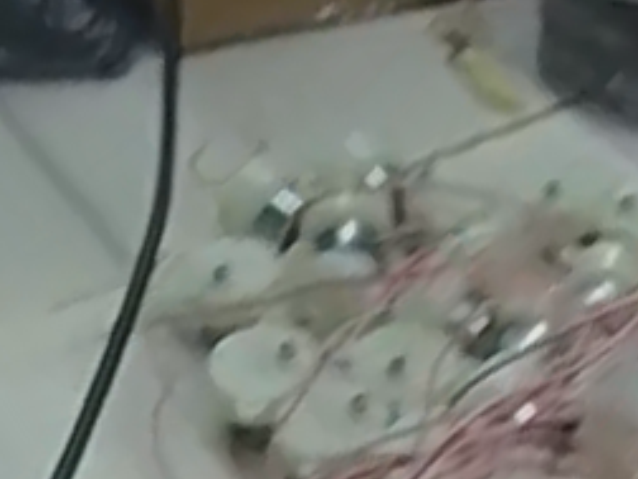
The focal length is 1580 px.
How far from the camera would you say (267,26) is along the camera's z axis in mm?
675

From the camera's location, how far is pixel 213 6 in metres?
0.654

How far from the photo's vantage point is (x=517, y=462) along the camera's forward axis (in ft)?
1.375

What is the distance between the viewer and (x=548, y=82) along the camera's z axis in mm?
636

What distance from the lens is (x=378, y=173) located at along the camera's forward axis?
546mm

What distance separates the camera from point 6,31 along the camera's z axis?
67.1 cm

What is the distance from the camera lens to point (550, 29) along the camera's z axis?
2.061 feet

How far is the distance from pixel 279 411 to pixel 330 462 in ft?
0.093

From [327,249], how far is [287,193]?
0.095 ft

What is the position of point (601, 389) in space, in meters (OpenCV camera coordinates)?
(0.082, 0.043, 0.453)

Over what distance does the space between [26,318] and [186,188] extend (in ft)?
0.277

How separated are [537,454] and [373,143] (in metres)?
0.177

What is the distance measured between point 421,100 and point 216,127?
81 millimetres

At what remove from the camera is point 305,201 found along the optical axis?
53.1cm

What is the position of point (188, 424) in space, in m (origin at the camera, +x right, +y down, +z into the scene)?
(-0.039, 0.056, 0.485)

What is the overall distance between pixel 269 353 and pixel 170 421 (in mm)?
39

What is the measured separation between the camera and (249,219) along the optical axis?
0.545m

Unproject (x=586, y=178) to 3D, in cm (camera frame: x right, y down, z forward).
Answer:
(9.0, -2.0, 52.7)
